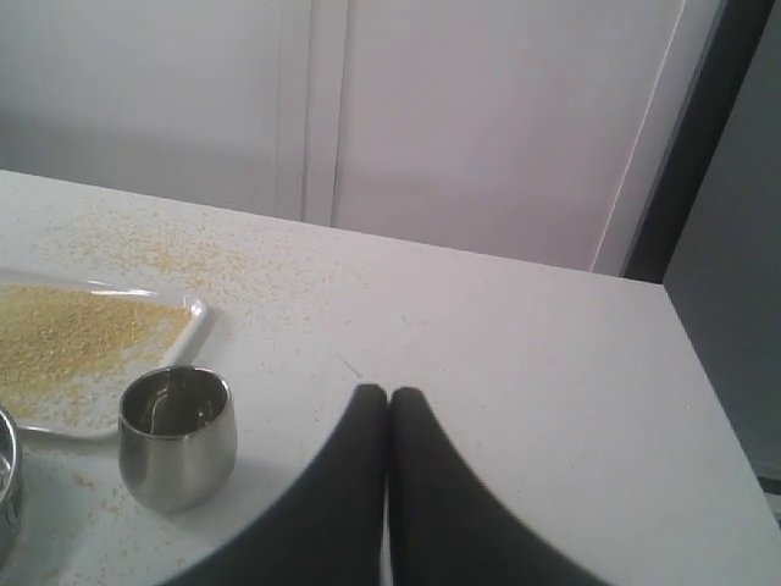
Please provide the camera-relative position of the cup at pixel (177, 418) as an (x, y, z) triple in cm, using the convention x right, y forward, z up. (-14.9, 42.8, -10.8)
